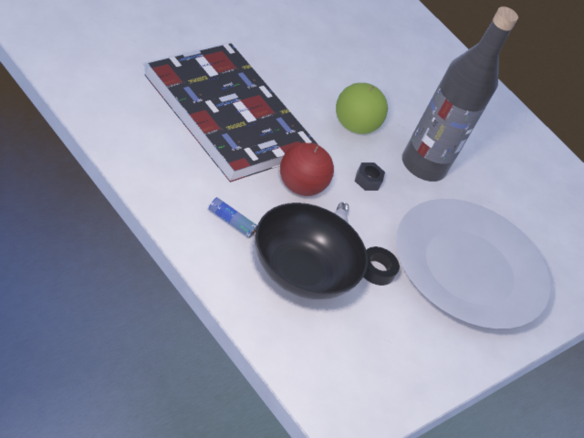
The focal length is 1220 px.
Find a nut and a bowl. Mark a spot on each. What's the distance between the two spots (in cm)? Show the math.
Nut: at (365, 177), depth ≈ 179.6 cm
Bowl: at (310, 251), depth ≈ 168.4 cm
Gap across the image ≈ 13.4 cm
Depth gap = 179.6 - 168.4 = 11.2 cm
Straight-line distance = √(gap across the image² + depth gap²) = √(13.4² + 11.2²) = 17.5 cm
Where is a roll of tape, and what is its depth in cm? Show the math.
Pixel: (384, 260)
Opposite edges: (368, 264), (399, 268)
Span in pixels = √((399 - 368)² + (268 - 264)²) = 31 px
Physical span ≈ 4.5 cm
Distance = focal length · physical span / span in pixels = 1220 · 4.5 / 31 = 177.1 cm
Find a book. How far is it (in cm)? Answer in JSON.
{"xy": [228, 109], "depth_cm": 179.5}
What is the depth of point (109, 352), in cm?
261.8
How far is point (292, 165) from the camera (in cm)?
171.3
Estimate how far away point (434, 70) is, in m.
2.061
